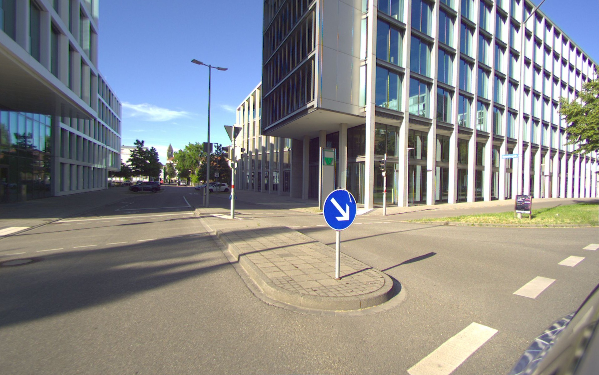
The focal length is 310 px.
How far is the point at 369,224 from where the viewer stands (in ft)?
41.8

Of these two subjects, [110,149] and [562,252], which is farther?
[110,149]

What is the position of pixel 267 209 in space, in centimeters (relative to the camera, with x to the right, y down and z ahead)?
(-176, 154, 1926)

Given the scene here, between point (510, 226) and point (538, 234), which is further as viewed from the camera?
point (510, 226)

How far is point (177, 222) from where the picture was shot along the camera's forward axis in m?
12.0

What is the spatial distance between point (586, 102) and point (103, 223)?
33177mm

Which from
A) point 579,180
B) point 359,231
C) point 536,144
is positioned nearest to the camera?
point 359,231

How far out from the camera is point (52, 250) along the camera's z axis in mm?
7128

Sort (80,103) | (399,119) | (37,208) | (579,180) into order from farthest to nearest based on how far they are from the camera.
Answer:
(579,180), (399,119), (80,103), (37,208)

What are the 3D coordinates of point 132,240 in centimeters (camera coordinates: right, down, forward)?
(-431, 144, 820)

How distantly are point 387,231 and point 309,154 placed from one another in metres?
29.0

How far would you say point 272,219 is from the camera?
13.1 m

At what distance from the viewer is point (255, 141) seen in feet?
178

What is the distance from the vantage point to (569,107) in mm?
23785

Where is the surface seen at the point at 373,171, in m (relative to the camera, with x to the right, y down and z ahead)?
(5.78, -0.91, 22.92)

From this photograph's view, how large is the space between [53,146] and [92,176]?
54.0ft

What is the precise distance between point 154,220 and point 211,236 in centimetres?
560

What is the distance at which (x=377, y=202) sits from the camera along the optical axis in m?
27.8

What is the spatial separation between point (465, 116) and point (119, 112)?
65.5 meters

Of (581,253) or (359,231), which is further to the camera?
(359,231)

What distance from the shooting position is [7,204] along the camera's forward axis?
761 inches

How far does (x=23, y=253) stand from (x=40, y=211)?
1188cm

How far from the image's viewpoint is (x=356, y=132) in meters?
27.9
